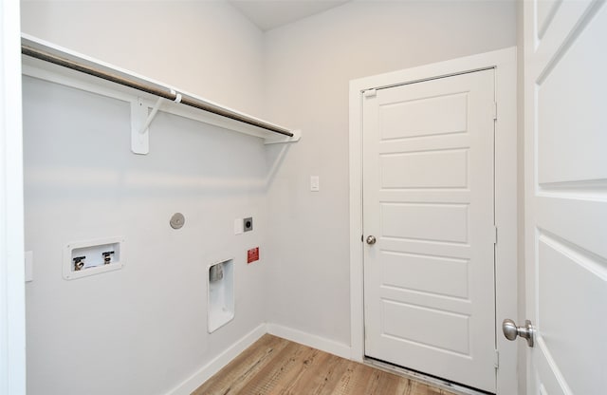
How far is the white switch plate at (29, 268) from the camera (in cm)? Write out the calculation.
Endpoints: (28, 250), (29, 282)
True span ~ 12.4 cm
Span in the image = sqrt((29 - 28)**2 + (282 - 250)**2) = 32 px
Focal length ~ 260 px
Depth = focal length * true span / span in the image = 260 * 12.4 / 32 = 100.8 cm
